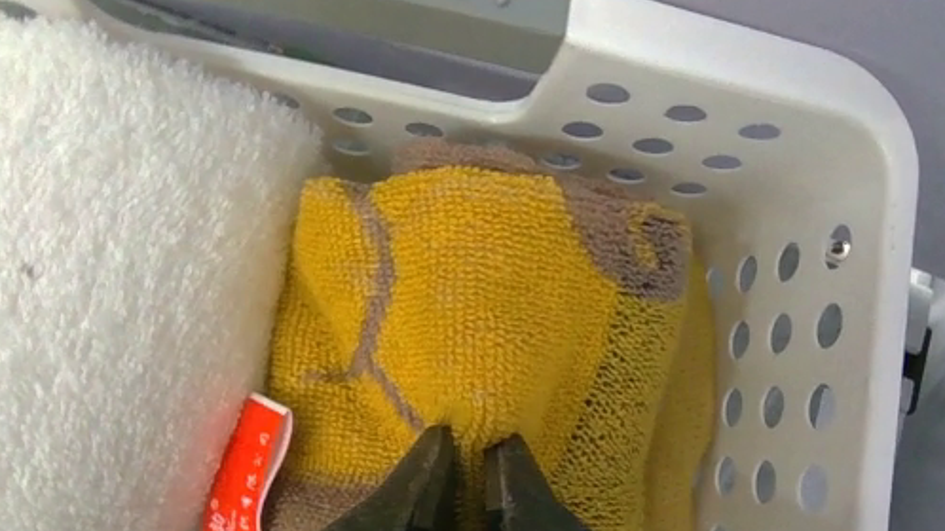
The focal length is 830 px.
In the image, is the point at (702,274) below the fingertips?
No.
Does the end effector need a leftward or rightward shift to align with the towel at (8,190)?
I'd say left.
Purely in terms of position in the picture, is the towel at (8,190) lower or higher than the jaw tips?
In the picture, the towel at (8,190) appears higher than the jaw tips.
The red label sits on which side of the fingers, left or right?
Left!
